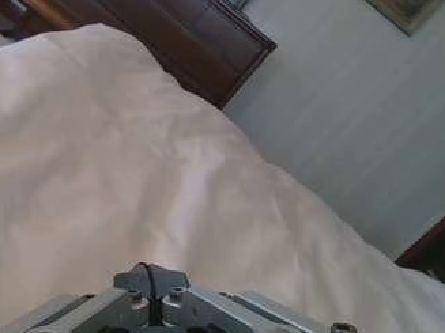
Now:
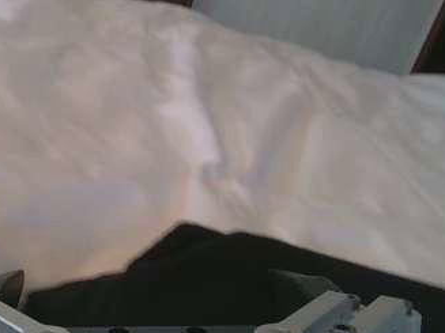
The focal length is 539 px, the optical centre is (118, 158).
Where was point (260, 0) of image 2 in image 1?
[301, 115]
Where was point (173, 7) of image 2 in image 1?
[210, 110]
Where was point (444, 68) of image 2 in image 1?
out of view
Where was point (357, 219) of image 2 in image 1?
out of view
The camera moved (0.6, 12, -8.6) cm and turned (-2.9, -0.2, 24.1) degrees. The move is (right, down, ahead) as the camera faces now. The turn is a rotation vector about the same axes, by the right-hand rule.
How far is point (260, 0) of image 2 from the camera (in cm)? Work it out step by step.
Same point in image 1: (301, 115)
Lens distortion: small
Corrected for the turn = (301, 115) rotated by (2.9, 0.2, -24.1) degrees = (265, 16)
Disparity in y = 16 − 0 = 16 px
Pixels from centre = 16 − 158 = -142 px
Depth = (focal length × move down − pixels from centre × move ahead) / disparity = (539 × 12 − (-142) × (-8.6)) / 16 = (6468 − 1221.2) / 16 = 5246.8 / 16 = 327.9 cm
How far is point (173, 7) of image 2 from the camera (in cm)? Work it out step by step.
Same point in image 1: (210, 110)
Lens distortion: small
Corrected for the turn = (210, 110) rotated by (2.9, 0.2, -24.1) degrees = (179, 49)
Disparity in y = 49 − 7 = 42 px
Pixels from centre = 49 − 158 = -109 px
Depth = (focal length × move down − pixels from centre × move ahead) / disparity = (539 × 12 − (-109) × (-8.6)) / 42 = (6468 − 937.4) / 42 = 5530.6 / 42 = 131.7 cm
